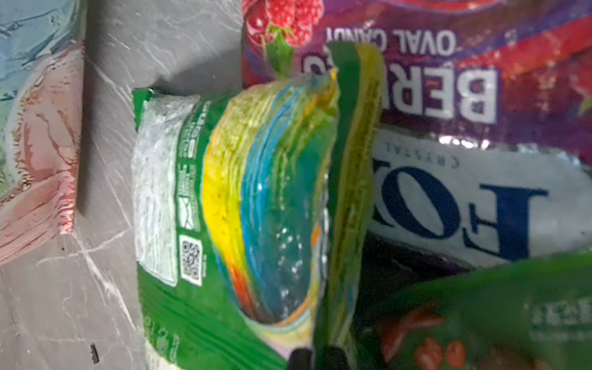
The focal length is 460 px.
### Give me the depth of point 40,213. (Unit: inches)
Roughly 9.2 inches from the viewpoint.

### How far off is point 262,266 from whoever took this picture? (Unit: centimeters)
Point 262,266 sits about 11.3 centimeters away.

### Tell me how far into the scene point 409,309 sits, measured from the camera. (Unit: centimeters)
12.5 centimeters from the camera.

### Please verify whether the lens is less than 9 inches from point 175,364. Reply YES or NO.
YES.

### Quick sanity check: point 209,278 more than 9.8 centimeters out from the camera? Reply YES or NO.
YES.

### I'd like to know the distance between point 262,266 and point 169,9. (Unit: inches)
Approximately 4.9 inches.

